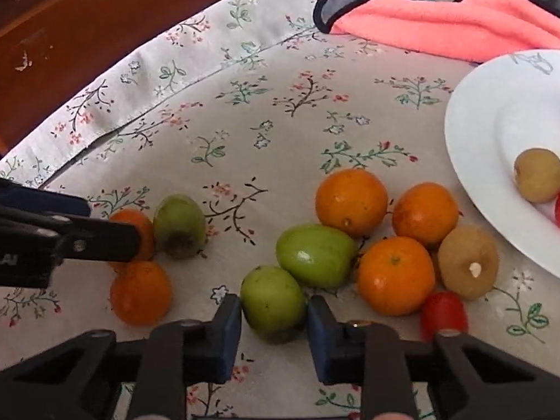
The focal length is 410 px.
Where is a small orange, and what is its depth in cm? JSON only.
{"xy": [395, 274], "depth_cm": 15.4}
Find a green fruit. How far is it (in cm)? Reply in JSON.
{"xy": [319, 254], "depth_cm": 16.9}
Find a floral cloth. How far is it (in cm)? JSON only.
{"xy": [242, 106], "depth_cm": 29.0}
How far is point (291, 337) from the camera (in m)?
0.169
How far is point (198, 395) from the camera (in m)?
0.162
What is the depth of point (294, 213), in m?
0.215
